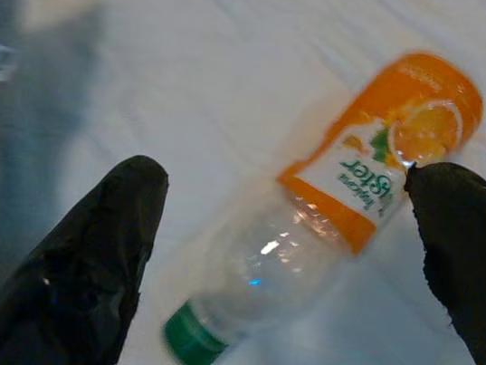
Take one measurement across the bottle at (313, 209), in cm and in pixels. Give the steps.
Real span ≈ 4.8 cm
Opposite edges: (279, 176), (358, 253)
Span in pixels = √((358 - 279)² + (253 - 176)²) = 110 px
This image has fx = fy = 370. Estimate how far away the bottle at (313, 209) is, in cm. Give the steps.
Depth = focal length × real span / span in pixels = 370 × 4.8 / 110 = 16.1 cm
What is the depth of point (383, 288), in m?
0.183
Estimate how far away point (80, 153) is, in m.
0.235
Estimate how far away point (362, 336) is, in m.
0.178
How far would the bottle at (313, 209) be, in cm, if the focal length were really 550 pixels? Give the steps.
Depth = focal length × real span / span in pixels = 550 × 4.8 / 110 = 24.0 cm
